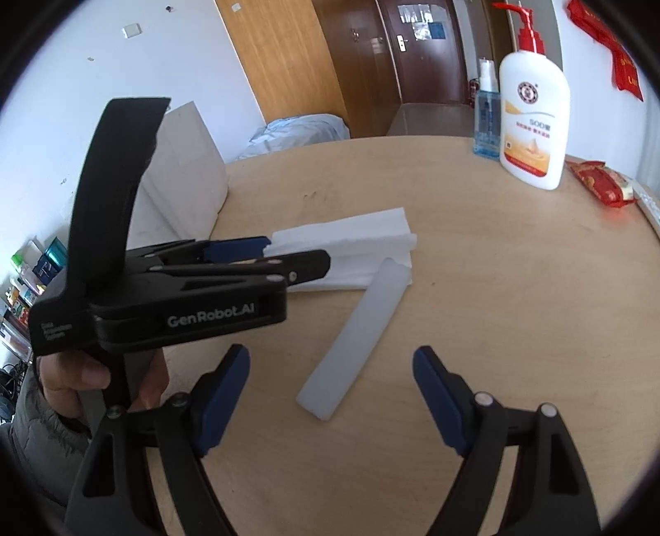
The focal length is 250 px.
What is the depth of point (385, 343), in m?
0.142
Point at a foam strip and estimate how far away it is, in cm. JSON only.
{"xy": [354, 337], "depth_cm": 14.2}
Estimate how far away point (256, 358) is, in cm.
15.8
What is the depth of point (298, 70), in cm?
109.4
